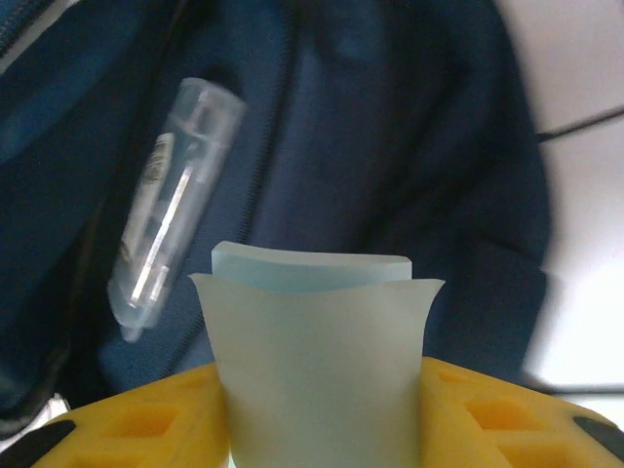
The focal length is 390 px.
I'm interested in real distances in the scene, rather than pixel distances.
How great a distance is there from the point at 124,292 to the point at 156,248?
35 millimetres

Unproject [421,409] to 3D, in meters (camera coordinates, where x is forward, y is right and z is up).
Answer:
(0.078, 0.023, -0.035)

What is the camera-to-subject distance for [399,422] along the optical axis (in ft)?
0.253

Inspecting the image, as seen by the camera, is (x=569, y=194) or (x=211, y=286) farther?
(x=569, y=194)

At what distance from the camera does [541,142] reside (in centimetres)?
15.7

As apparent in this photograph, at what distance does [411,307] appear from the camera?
0.254 feet

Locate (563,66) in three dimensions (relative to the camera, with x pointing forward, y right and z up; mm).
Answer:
(154, 101, 69)

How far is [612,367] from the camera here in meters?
0.142

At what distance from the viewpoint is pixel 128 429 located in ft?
0.227

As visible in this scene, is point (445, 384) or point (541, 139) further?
point (541, 139)

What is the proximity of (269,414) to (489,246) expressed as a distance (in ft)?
0.404

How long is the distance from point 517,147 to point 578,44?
0.044 m

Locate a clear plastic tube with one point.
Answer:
[171,205]

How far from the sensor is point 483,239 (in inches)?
6.37

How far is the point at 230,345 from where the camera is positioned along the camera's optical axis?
77mm

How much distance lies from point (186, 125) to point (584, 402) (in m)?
0.206

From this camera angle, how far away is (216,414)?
2.97 inches
